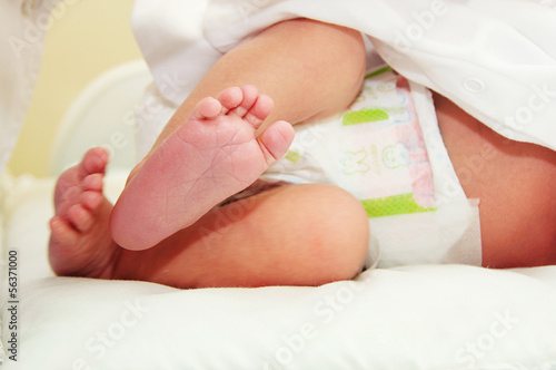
(1) What's the distance to the diaper at pixel (390, 174) from the camera position?
Solution: approx. 0.36 metres
(2) I want to know how far the point at (204, 1) is from the camera.
Solution: approx. 0.39 metres
(3) Checking: how far is the point at (512, 317) from my camera right now?
Solution: approx. 0.32 metres
(4) Is the point at (65, 232) more distant from the camera than 0.48 metres? True or false?
Solution: false
(5) What's the range from the camera to the point at (393, 15)?
Solution: approx. 0.35 metres
(6) How far is it from the point at (204, 1) over to the diaper at pixel (390, 174)?
Solution: approx. 0.12 metres
